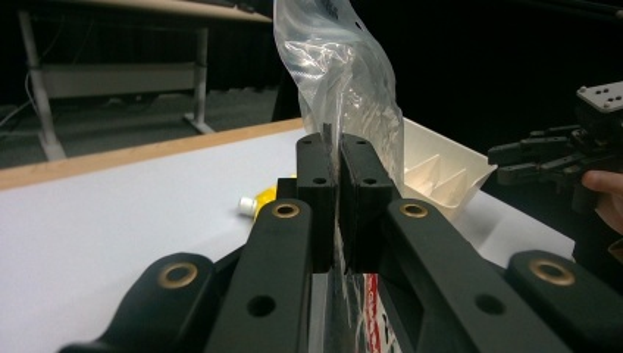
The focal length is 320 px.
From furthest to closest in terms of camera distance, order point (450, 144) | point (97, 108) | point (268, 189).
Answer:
point (97, 108)
point (450, 144)
point (268, 189)

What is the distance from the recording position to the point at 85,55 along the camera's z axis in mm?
1645

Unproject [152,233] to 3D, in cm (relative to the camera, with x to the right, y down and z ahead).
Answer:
(-17.3, 6.1, 34.6)

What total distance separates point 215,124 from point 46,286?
6.272 ft

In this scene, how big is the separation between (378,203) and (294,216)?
0.024 m

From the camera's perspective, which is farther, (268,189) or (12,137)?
(12,137)

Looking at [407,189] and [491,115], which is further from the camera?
[491,115]

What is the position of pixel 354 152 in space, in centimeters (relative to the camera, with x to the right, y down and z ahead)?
(1.4, -0.8, 10.1)

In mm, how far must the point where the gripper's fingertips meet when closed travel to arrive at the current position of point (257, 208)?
301

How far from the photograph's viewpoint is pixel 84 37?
1.609 meters

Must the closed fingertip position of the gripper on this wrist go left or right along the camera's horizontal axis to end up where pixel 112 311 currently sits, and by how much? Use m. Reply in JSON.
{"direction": "left", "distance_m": 0.171}

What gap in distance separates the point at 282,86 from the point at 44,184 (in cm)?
136.1

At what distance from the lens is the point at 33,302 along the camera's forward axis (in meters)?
0.257

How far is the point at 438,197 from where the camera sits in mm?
485

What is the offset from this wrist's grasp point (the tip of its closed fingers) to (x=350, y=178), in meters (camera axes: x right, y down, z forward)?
(0.006, 0.005, -0.019)

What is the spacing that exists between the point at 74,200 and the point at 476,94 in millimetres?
891

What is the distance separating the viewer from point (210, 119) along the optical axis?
2.128 metres

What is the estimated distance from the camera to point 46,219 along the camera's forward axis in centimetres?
32.9

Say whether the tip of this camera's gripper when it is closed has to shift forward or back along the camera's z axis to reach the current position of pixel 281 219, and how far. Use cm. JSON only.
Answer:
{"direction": "back", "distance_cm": 3.5}

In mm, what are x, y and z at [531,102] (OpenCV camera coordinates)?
(532, -181, 766)

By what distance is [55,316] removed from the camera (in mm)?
250

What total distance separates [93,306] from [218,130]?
184.6 centimetres

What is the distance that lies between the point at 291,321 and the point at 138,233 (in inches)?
13.68

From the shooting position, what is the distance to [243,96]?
263.2 centimetres

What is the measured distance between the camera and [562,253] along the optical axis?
0.493m

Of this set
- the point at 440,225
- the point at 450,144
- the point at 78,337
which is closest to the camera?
the point at 440,225
